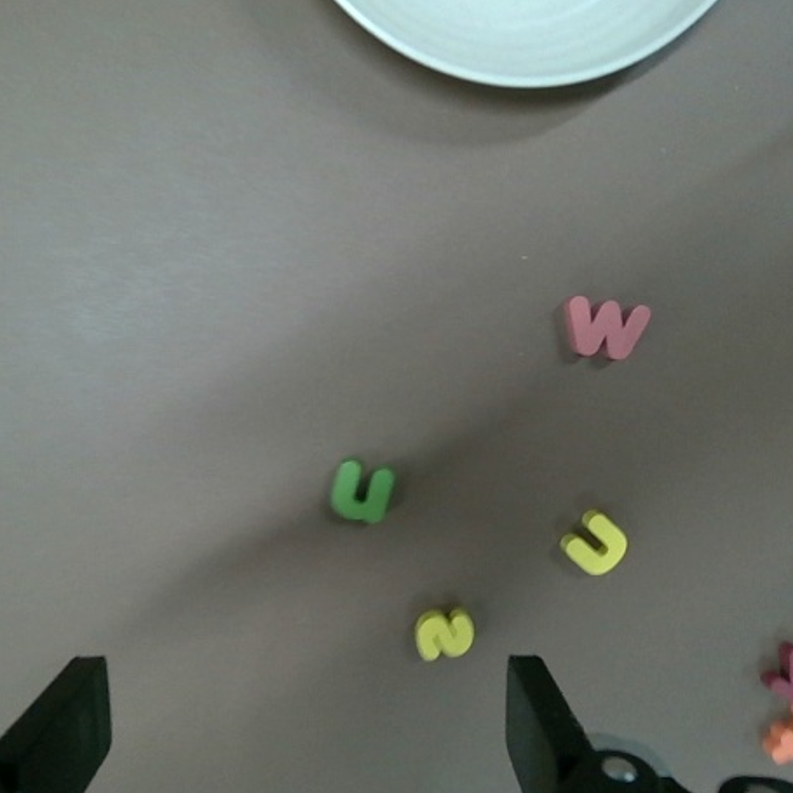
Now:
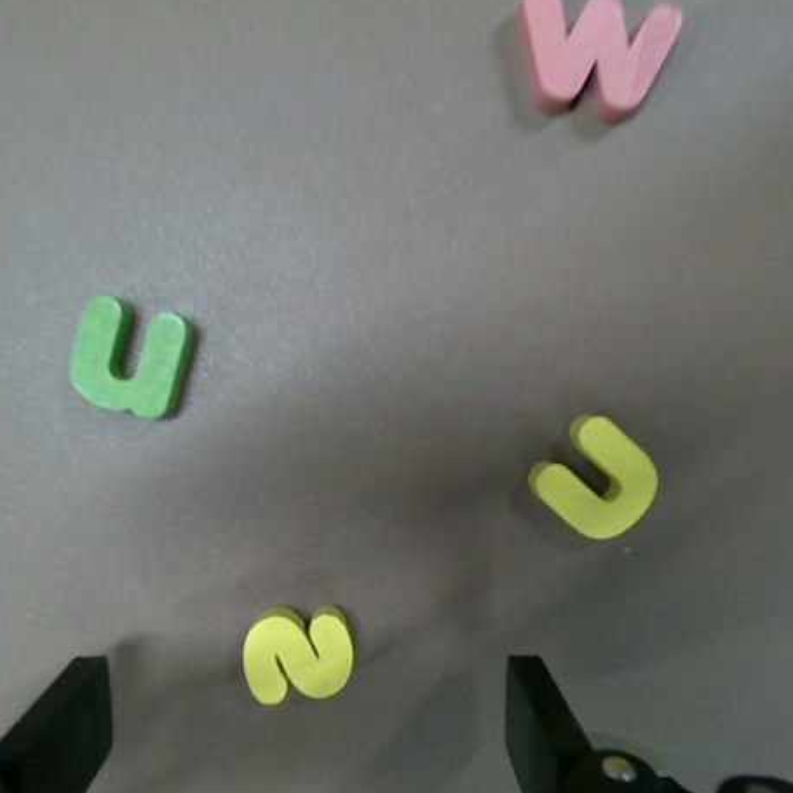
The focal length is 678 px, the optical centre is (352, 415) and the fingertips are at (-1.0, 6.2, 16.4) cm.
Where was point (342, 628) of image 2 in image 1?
[467, 622]
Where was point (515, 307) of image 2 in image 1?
[556, 453]
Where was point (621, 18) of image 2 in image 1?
[619, 313]
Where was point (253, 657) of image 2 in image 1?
[421, 637]
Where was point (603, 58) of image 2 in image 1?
[609, 334]
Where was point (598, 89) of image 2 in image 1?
[605, 348]
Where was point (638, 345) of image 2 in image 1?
[620, 474]
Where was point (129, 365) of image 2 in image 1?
[358, 492]
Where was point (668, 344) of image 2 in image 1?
[635, 473]
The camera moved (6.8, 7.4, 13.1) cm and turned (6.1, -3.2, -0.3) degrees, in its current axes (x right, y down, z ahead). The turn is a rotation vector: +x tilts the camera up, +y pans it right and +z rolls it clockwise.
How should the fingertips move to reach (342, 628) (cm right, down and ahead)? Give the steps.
In image 1: (467, 622)
Lens distortion: small
Corrected for the turn = (467, 622) rotated by (-6.1, 3.2, 0.3) degrees = (510, 708)
Shift in x = 510 - 342 = 168 px
Pixels from centre = 510 - 352 = 158 px
Depth = (focal length * move right - pixels from centre * move ahead) / shift = (678 * 6.8 - 158 * 13.1) / 168 = (4610.4 - 2069.8) / 168 = 2540.6 / 168 = 15.1 cm
Right of the camera = (x - centre x) * depth / focal length = (342 - 352) * 15.1 / 678 = -0.2 cm
Down from the camera = (y - centre y) * depth / focal length = (628 - 415) * 15.1 / 678 = 4.7 cm
Offset = (right, down, depth) - fingertips = (-0.2, 4.7, 15.1) - (-1.0, 6.2, 16.4) = (0.8, -1.5, -1.3) cm
Between the fingers? maybe
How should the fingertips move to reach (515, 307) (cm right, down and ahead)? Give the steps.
In image 1: (556, 453)
Lens distortion: small
Corrected for the turn = (556, 453) rotated by (-6.1, 3.2, 0.3) degrees = (600, 529)
Shift in y = 529 - 307 = 222 px
Pixels from centre = 529 - 415 = 114 px
Depth = (focal length * move down - pixels from centre * move ahead) / shift = (678 * 7.4 - 114 * 13.1) / 222 = (5017.2 - 1493.4) / 222 = 3523.8 / 222 = 15.9 cm
Right of the camera = (x - centre x) * depth / focal length = (515 - 352) * 15.9 / 678 = 3.8 cm
Down from the camera = (y - centre y) * depth / focal length = (307 - 415) * 15.9 / 678 = -2.5 cm
Offset = (right, down, depth) - fingertips = (3.8, -2.5, 15.9) - (-1.0, 6.2, 16.4) = (4.8, -8.7, -0.5) cm
Between the fingers? no
